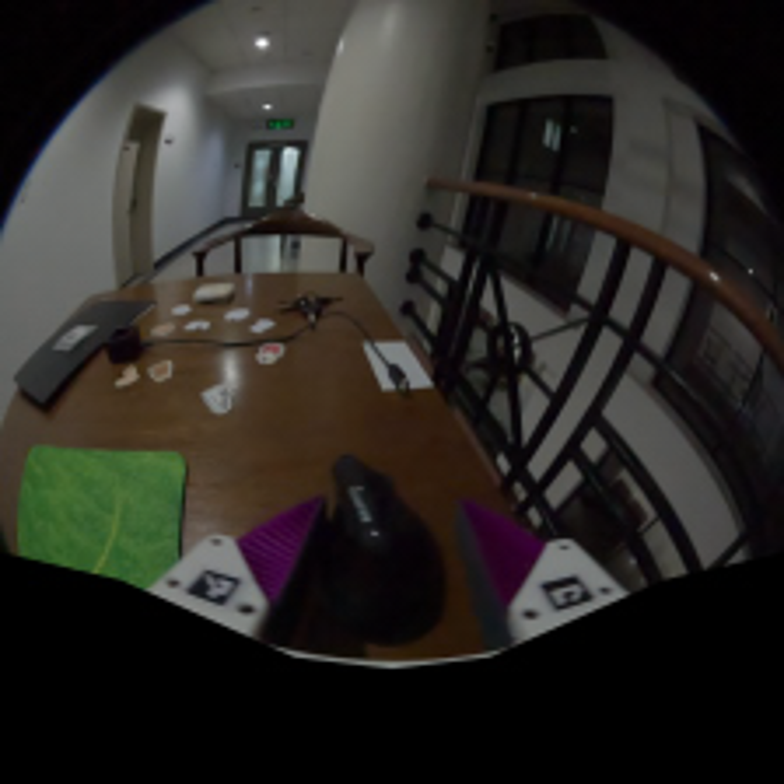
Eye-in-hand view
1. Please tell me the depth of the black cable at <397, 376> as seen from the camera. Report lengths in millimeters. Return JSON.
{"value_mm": 340}
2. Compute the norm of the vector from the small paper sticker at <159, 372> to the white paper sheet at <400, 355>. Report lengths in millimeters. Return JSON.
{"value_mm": 302}
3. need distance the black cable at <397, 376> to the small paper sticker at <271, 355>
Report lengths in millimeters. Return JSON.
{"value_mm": 151}
